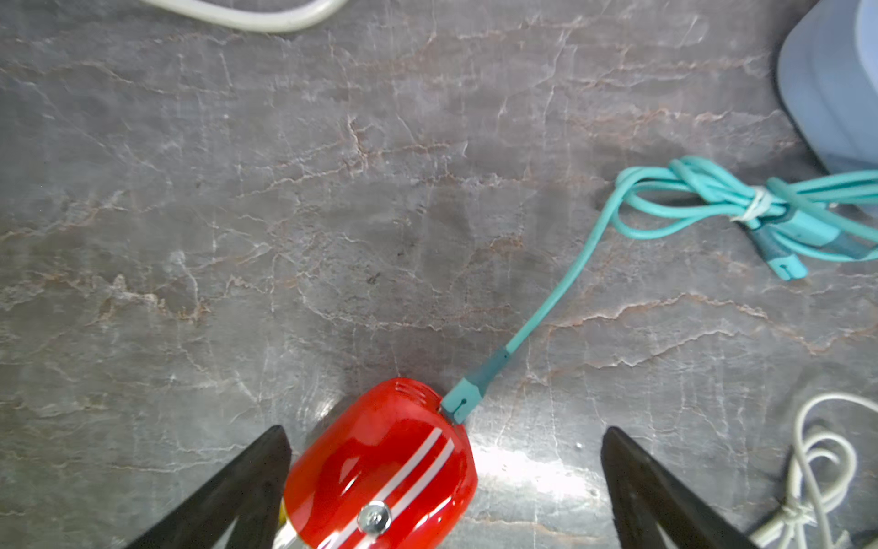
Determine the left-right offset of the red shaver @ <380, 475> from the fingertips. It comes to 21 mm to the left.
